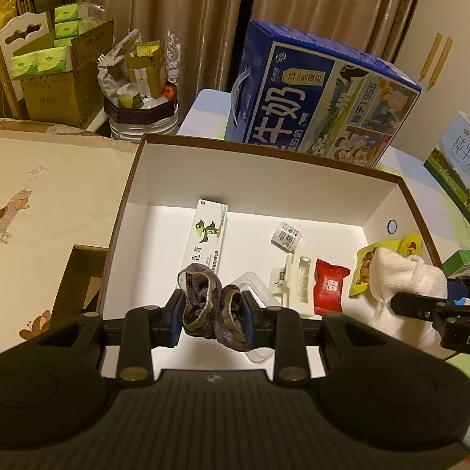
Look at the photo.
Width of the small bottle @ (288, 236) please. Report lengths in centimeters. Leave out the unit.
3.2
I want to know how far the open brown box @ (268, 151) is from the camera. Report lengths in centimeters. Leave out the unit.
28.5
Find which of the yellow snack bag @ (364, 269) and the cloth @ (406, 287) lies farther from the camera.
yellow snack bag
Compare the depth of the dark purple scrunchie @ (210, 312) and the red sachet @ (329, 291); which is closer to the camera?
dark purple scrunchie
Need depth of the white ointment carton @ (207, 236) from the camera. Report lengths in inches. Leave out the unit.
12.2
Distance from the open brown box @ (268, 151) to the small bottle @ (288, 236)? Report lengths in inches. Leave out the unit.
4.4
